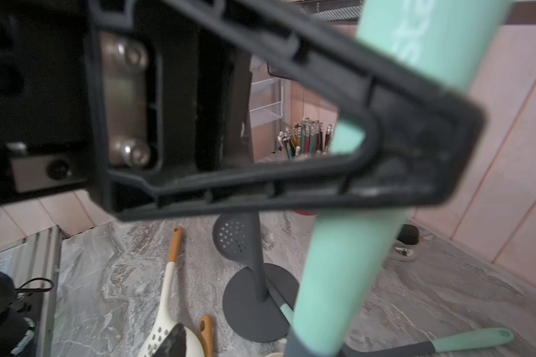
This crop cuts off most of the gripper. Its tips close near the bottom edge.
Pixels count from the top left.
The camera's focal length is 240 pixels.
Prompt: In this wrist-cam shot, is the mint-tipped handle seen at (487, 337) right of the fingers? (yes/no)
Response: yes

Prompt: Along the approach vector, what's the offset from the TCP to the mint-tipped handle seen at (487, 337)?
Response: 164 mm

